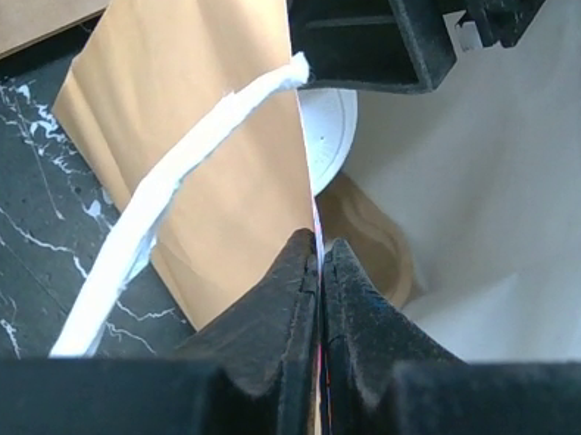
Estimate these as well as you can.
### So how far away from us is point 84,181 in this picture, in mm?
Close to 381 millimeters.

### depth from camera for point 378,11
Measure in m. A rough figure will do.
I'd estimate 0.18 meters.

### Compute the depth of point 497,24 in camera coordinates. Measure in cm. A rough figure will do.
16 centimeters or so.

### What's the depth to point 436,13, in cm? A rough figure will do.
Maybe 17 centimeters.

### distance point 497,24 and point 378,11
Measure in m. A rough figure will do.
Roughly 0.04 meters in a straight line.

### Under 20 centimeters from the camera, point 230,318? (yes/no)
yes

